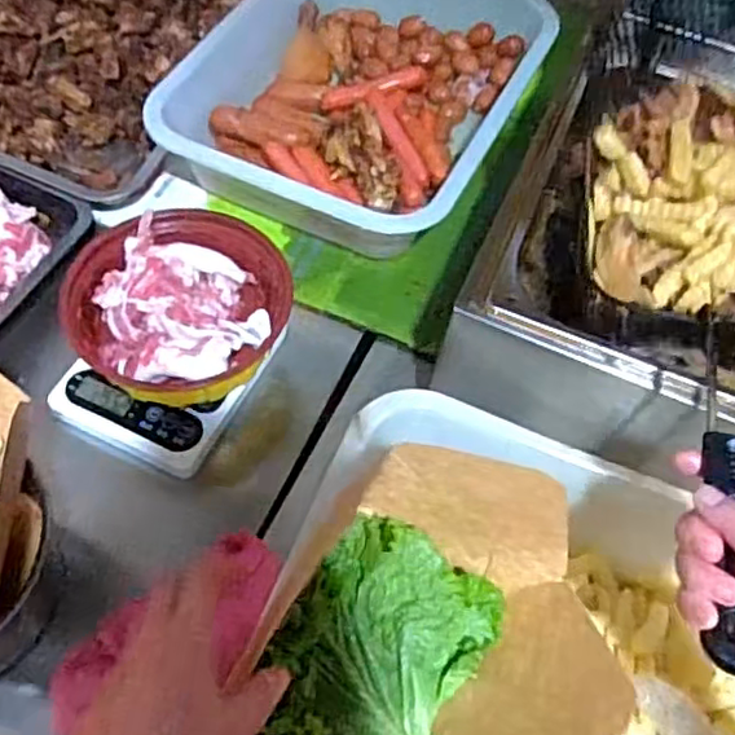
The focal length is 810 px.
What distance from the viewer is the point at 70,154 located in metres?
0.77

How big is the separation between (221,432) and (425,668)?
0.843 ft

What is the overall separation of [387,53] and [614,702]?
2.353 feet

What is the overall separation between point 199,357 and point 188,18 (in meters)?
0.45

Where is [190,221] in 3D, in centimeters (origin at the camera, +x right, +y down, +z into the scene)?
(-14.4, -11.9, 65.3)

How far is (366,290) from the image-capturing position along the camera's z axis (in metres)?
0.74

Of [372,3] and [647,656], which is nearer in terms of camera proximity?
[647,656]

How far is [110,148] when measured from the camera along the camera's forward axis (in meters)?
0.79

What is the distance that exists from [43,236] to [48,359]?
0.351 feet

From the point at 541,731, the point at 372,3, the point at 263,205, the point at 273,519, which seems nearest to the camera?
the point at 541,731

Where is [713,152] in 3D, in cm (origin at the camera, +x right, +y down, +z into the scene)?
(24.9, -15.5, 58.8)

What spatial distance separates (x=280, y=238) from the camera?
2.501 ft

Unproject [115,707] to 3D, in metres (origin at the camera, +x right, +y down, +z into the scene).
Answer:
(-0.110, 0.148, 0.349)

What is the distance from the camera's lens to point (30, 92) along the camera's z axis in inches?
31.40

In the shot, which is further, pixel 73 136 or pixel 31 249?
pixel 73 136

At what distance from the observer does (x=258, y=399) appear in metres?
0.68

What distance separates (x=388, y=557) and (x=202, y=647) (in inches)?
5.43

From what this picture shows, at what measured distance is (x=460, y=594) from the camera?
1.676 ft

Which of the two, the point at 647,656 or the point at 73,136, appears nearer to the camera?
the point at 647,656

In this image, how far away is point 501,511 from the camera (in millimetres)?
500

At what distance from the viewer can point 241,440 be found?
66.9 cm

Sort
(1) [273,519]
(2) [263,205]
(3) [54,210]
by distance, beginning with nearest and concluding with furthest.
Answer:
(1) [273,519] < (3) [54,210] < (2) [263,205]

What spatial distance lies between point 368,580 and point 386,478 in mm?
63
